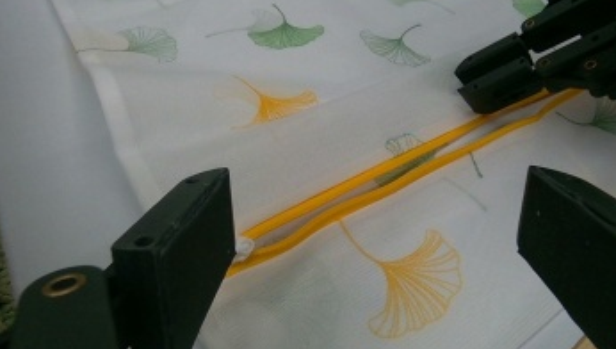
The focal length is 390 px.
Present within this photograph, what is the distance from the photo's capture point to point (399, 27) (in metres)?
0.29

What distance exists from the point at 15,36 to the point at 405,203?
0.28 meters

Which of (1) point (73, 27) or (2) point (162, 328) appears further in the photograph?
(1) point (73, 27)

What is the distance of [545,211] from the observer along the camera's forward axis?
0.08 meters

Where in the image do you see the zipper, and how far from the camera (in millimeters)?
(385,182), 194 millimeters

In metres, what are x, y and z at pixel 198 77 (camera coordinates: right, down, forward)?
(-0.067, -0.060, 0.244)

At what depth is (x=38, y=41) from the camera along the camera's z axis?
0.27m

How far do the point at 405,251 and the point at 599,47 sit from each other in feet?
0.43

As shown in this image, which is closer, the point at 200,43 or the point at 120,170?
the point at 120,170

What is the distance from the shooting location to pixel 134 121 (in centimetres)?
21.9

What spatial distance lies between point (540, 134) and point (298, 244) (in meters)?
0.16

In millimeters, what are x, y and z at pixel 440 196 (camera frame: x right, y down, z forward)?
(66, 11, 189)

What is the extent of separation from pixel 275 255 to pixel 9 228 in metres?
0.12

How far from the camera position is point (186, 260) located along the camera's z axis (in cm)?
7.6

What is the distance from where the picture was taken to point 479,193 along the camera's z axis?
0.626 feet

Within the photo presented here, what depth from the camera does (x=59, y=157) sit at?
20.3 centimetres

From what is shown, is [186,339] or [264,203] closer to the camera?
[186,339]

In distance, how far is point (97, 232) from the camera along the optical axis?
0.18 meters
